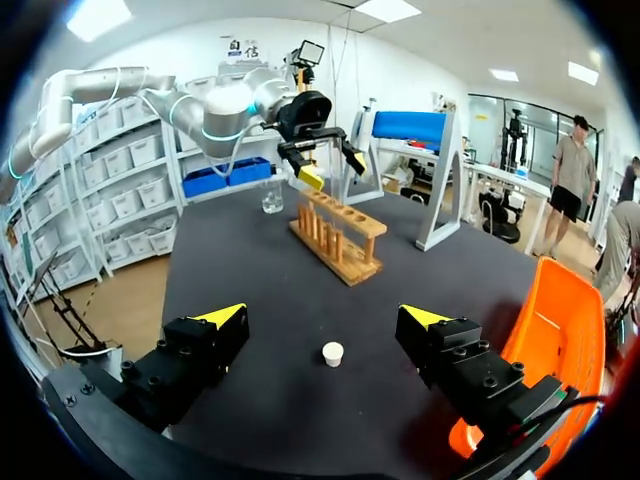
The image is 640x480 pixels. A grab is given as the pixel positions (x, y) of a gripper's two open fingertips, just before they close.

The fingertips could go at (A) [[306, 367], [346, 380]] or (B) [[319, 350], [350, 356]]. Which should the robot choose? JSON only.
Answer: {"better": "B", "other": "slips"}

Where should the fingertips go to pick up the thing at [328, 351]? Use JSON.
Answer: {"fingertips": [[314, 358], [352, 359]]}

